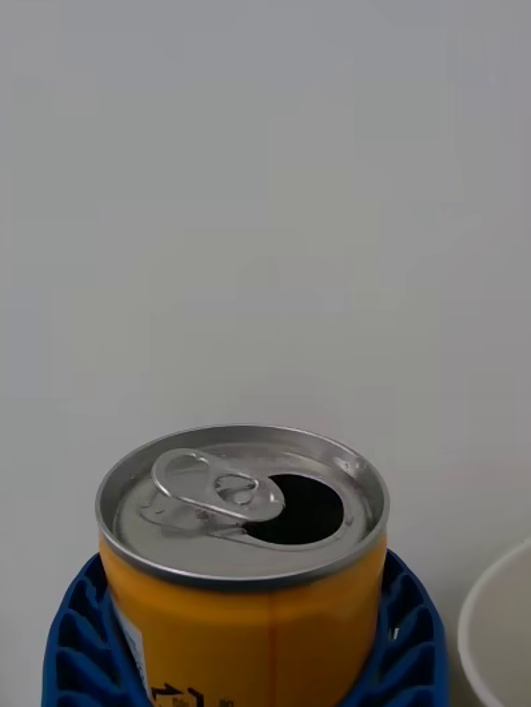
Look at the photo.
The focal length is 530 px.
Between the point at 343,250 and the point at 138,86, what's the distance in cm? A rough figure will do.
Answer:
20
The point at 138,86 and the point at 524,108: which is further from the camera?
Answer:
point at 138,86
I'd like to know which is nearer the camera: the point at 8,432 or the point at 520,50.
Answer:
point at 520,50
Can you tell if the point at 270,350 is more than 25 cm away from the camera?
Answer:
yes
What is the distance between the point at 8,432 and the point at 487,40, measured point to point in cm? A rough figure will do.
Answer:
51
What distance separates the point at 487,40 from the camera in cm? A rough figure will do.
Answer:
31
